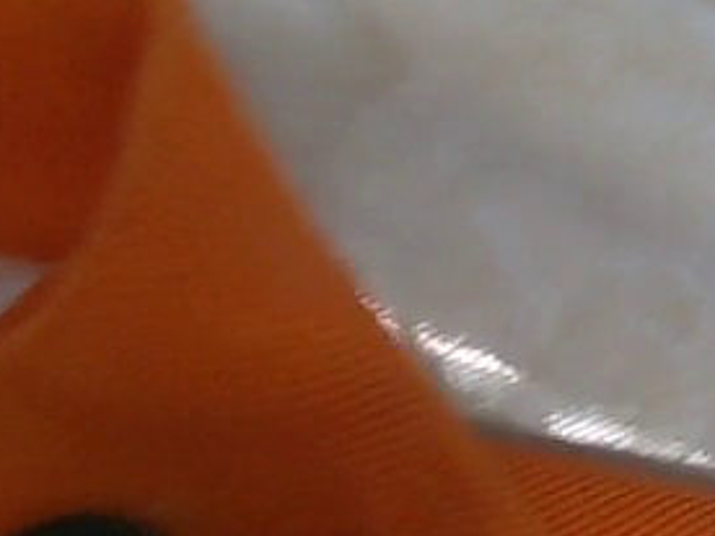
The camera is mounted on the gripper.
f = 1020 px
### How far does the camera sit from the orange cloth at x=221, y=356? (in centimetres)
10.8 cm

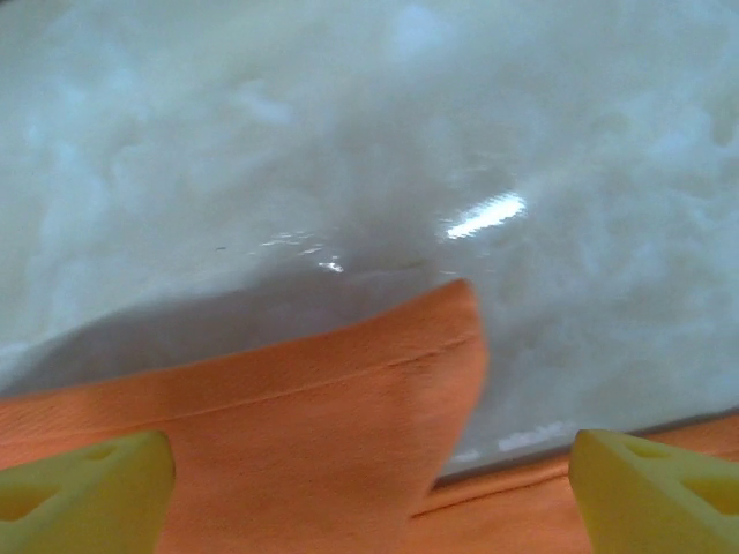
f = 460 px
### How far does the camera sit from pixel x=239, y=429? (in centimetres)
11.1 cm

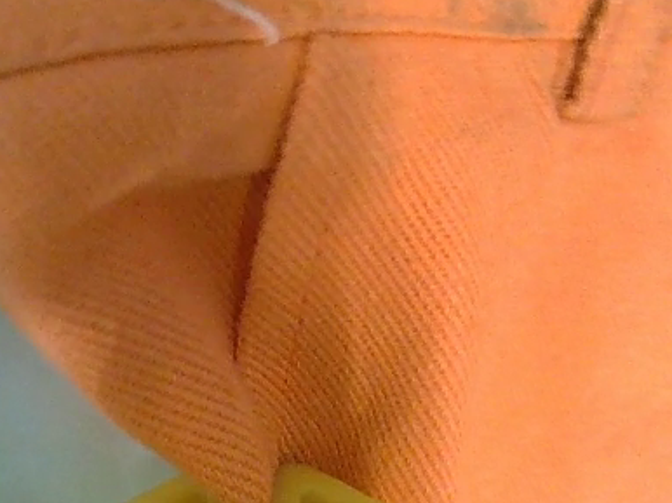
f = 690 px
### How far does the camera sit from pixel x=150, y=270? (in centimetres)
7.7 cm

